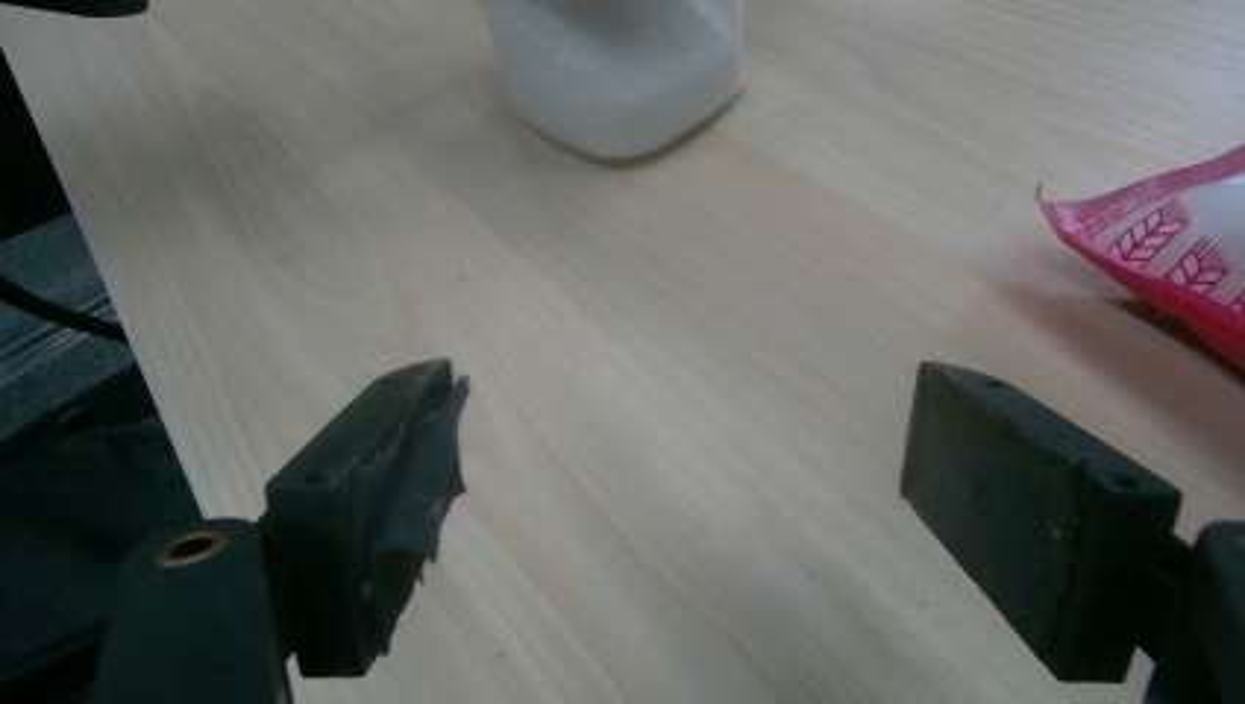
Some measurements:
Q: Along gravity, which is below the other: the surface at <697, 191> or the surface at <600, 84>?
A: The surface at <697, 191> is lower.
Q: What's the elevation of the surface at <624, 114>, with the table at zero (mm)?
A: It's 18 mm up.
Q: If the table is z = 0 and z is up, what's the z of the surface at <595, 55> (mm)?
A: It's 37 mm up.
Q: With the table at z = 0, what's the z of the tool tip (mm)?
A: I'd estimate 41 mm.
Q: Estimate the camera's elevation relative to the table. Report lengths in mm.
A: It's 136 mm up.
